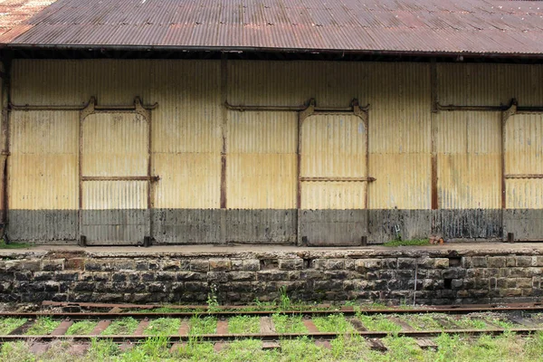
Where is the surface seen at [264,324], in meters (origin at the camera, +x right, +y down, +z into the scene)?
(-0.12, 2.50, 6.96)

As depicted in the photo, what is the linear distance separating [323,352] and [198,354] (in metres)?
1.83

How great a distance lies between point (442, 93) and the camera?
889 cm

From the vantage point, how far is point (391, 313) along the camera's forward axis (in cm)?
752

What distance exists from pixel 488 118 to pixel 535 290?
378 centimetres

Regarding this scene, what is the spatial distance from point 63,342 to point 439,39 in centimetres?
893

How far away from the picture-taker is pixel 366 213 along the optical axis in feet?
28.6

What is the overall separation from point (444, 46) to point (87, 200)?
8.02 meters

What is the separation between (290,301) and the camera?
7891 millimetres

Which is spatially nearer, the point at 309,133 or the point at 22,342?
the point at 22,342

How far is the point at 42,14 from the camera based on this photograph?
9062 millimetres

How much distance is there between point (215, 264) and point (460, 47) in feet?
21.3

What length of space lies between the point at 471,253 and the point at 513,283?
1.08 metres

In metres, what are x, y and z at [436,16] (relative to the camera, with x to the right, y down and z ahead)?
(4.06, -4.04, 9.83)

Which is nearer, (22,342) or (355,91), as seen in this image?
(22,342)

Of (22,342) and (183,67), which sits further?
(183,67)

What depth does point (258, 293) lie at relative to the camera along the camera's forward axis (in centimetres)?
791

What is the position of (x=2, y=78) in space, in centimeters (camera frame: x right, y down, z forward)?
(-568, -217, 844)

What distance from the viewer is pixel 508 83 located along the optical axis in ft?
29.5

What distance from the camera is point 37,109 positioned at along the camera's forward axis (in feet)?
28.0

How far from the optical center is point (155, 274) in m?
7.77
